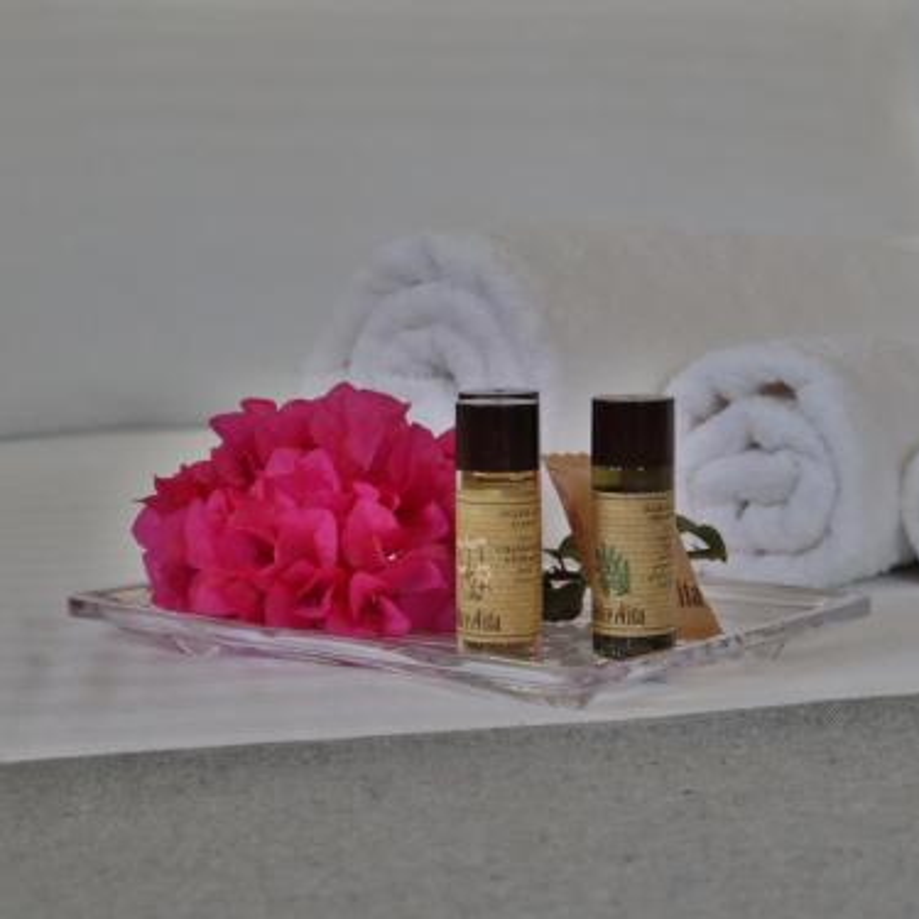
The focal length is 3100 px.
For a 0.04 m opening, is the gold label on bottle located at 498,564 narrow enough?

yes

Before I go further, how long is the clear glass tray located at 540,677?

roughly 0.252 m

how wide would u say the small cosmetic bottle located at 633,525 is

roughly 0.025 m

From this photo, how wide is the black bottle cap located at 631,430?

roughly 0.025 m

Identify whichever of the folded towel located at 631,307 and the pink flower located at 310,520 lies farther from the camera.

the folded towel

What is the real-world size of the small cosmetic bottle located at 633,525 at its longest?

roughly 0.080 m

